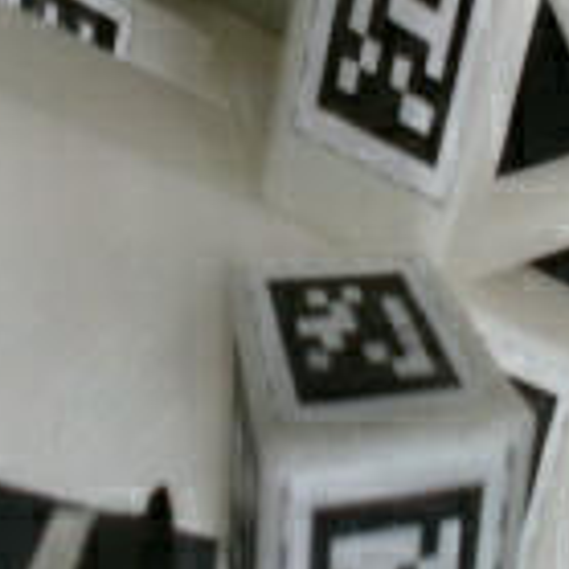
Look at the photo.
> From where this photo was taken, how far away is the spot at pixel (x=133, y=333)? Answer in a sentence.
It's roughly 9.6 cm from the lens.
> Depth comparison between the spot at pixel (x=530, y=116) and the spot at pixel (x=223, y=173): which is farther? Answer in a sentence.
That's the spot at pixel (x=530, y=116).
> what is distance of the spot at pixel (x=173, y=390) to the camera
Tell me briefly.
9.8 cm, roughly.
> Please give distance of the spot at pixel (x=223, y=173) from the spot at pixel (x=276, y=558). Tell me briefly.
Approximately 3.7 cm.
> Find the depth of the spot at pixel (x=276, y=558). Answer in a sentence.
It's 7.1 cm away.
